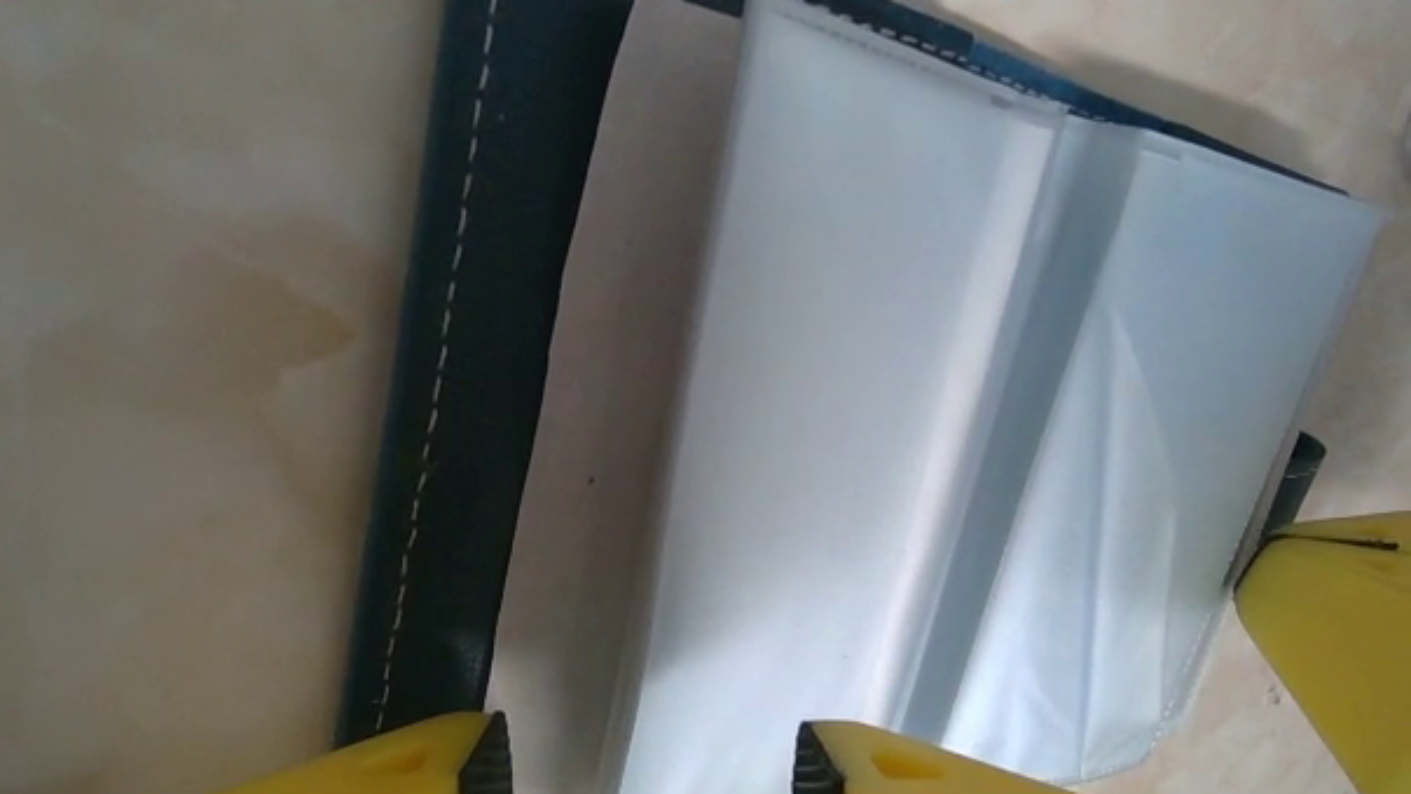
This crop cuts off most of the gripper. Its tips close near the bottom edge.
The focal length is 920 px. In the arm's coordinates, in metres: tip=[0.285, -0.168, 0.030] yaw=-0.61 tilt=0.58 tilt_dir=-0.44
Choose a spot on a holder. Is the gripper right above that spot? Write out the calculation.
Holder: at (464, 324)
Going straight down, the gripper lands at: (616, 720)
Error right in the picture ≈ -0.011 m
Error up in the picture ≈ 0.044 m
Picture right, in the arm's axes = (cos(yaw), sin(yaw)) = (cos(-0.61), sin(-0.61)) = (0.820, -0.573)
Picture up, in the arm's axes = (-sin(yaw), cos(yaw)) = (0.573, 0.820)
Move = error right × picture right + error up × picture up = -0.011 × (0.820, -0.573) + 0.044 × (0.573, 0.820) = (0.016, 0.042) m
Goal = tip + move = (0.285, -0.168) + (0.016, 0.042) = (0.301, -0.126) m
Distance to move = √(0.016² + 0.042²) = 0.045 m
Lined up (within 0.02 m)? 0.045 ≥ 0.02, so no
